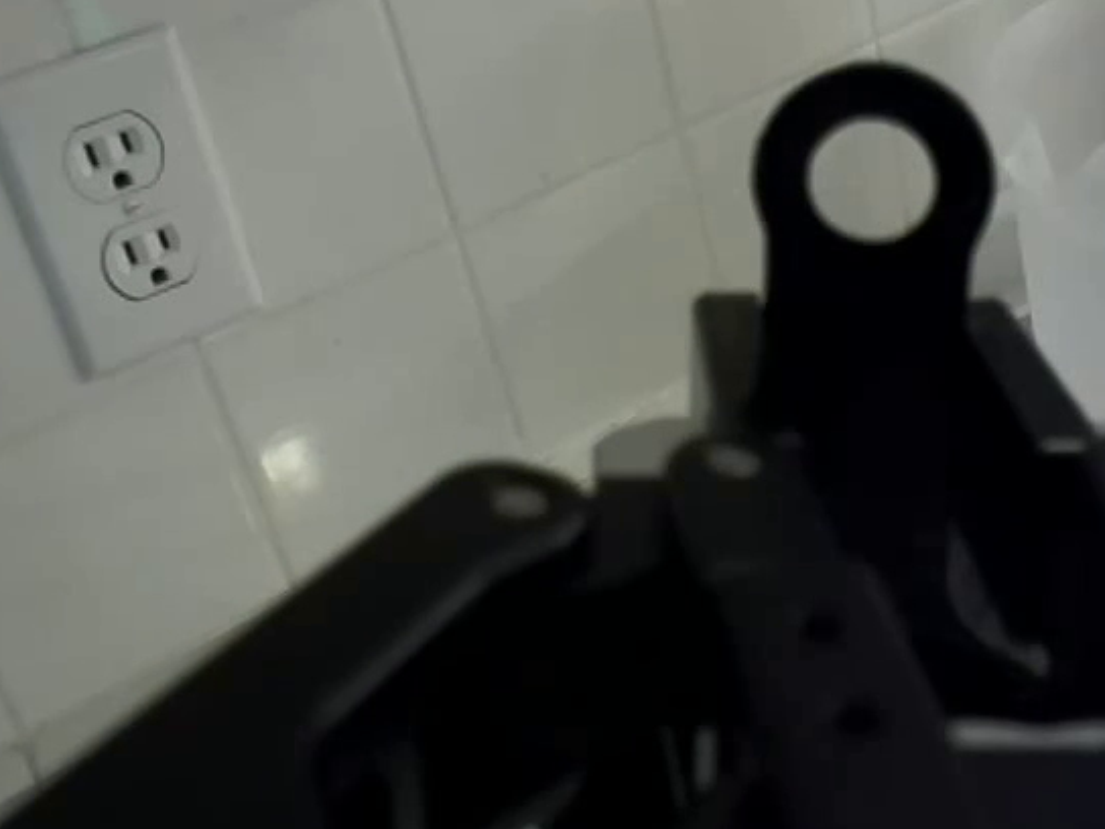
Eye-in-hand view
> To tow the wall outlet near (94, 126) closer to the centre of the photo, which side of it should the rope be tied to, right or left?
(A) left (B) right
B
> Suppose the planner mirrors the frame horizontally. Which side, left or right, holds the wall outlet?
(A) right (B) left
A
